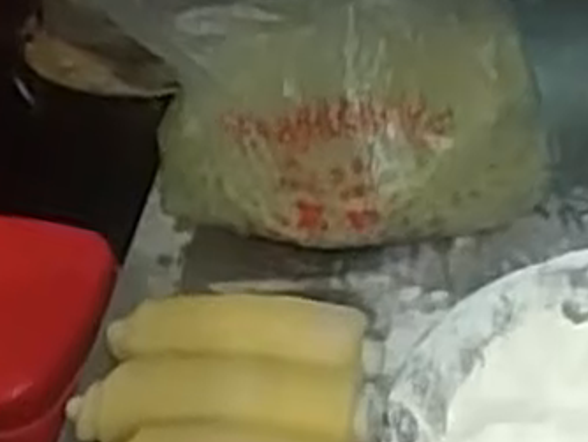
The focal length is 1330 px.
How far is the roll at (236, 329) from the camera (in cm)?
76.5
